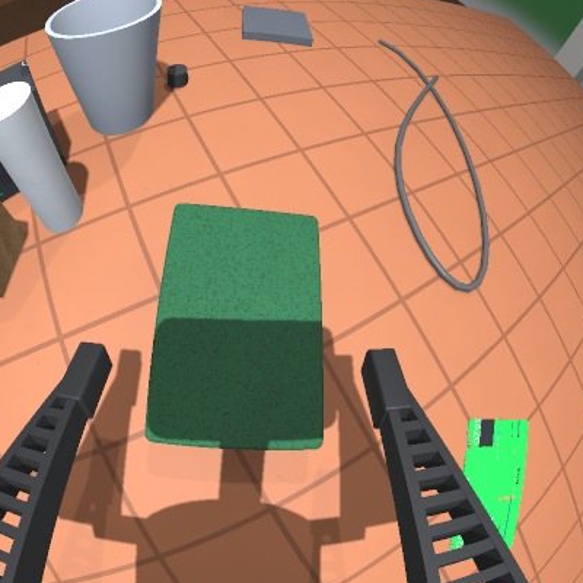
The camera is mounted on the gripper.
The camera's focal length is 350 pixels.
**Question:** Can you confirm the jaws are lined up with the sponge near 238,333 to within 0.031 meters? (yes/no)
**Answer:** yes

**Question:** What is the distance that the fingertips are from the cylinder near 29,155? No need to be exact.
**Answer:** roughly 12 centimeters

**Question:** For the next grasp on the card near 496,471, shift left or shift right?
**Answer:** Right, I think.

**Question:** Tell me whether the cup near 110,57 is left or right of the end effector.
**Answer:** Left, I think.

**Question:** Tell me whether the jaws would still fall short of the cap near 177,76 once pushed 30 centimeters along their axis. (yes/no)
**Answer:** no

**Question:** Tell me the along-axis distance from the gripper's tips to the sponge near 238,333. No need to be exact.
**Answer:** 3 centimeters forward.

